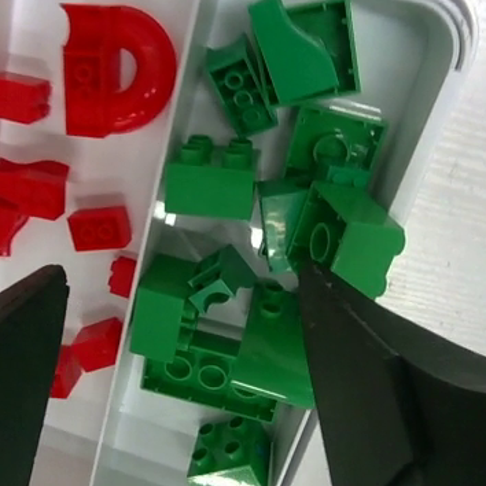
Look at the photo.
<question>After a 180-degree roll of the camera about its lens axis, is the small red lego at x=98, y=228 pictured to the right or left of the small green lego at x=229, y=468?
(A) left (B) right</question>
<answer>B</answer>
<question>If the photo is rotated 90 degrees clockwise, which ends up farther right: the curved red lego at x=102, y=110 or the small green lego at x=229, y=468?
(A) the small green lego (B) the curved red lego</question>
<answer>B</answer>
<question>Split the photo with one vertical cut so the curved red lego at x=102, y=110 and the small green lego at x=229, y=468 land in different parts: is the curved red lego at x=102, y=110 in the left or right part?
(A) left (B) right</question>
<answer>A</answer>
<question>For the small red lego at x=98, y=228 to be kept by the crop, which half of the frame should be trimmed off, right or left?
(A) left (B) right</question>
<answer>B</answer>
